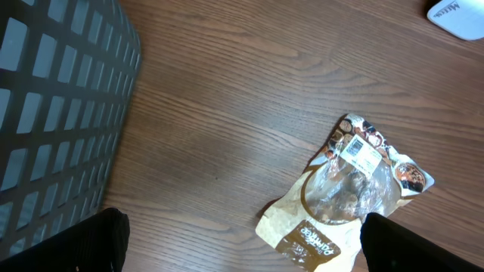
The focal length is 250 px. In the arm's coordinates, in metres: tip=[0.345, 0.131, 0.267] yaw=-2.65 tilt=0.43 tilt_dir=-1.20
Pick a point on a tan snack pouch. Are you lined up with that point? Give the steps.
Tan snack pouch: at (360, 180)
Spot straight below the gripper: (231, 153)
Error right in the picture ≈ 0.180 m
Error up in the picture ≈ -0.032 m
Picture right, in the arm's axes = (cos(yaw), sin(yaw)) = (cos(-2.65), sin(-2.65)) = (-0.882, -0.472)
Picture up, in the arm's axes = (-sin(yaw), cos(yaw)) = (0.472, -0.882)
Move = error right · picture right + error up · picture up = 0.180 · (-0.882, -0.472) + (-0.032) · (0.472, -0.882) = (-0.174, -0.057) m
Goal = tip + move = (0.345, 0.131) + (-0.174, -0.057) = (0.171, 0.074) m
Distance to move = √((-0.174)² + (-0.057)²) = 0.183 m
Lined up (within 0.02 m)? 0.183 ≥ 0.02, so no
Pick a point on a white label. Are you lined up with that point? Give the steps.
White label: at (360, 154)
Spot straight below the gripper: (231, 153)
Error right in the picture ≈ 0.181 m
Error up in the picture ≈ 0.004 m
Picture right, in the arm's axes = (cos(yaw), sin(yaw)) = (cos(-2.65), sin(-2.65)) = (-0.882, -0.472)
Picture up, in the arm's axes = (-sin(yaw), cos(yaw)) = (0.472, -0.882)
Move = error right · picture right + error up · picture up = 0.181 · (-0.882, -0.472) + 0.004 · (0.472, -0.882) = (-0.158, -0.089) m
Goal = tip + move = (0.345, 0.131) + (-0.158, -0.089) = (0.187, 0.042) m
Distance to move = √((-0.158)² + (-0.089)²) = 0.181 m
Lined up (within 0.02 m)? 0.181 ≥ 0.02, so no
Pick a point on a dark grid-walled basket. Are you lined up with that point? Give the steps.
Dark grid-walled basket: at (71, 57)
Spot straight below the gripper: (231, 153)
Error right in the picture ≈ -0.123 m
Error up in the picture ≈ 0.090 m
Picture right, in the arm's axes = (cos(yaw), sin(yaw)) = (cos(-2.65), sin(-2.65)) = (-0.882, -0.472)
Picture up, in the arm's axes = (-sin(yaw), cos(yaw)) = (0.472, -0.882)
Move = error right · picture right + error up · picture up = -0.123 · (-0.882, -0.472) + 0.090 · (0.472, -0.882) = (0.151, -0.021) m
Goal = tip + move = (0.345, 0.131) + (0.151, -0.021) = (0.496, 0.110) m
Distance to move = √(0.151² + (-0.021)²) = 0.152 m
Lined up (within 0.02 m)? 0.152 ≥ 0.02, so no
